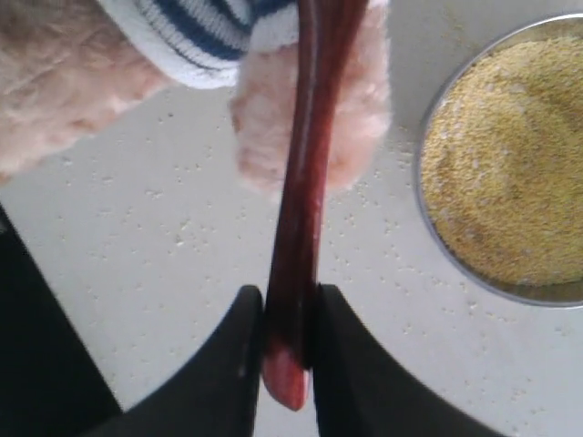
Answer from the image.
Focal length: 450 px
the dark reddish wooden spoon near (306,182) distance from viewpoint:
4.1 in
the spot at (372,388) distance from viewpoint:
2.8 in
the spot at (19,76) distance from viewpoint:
5.8 in
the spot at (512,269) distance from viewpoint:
9.3 in
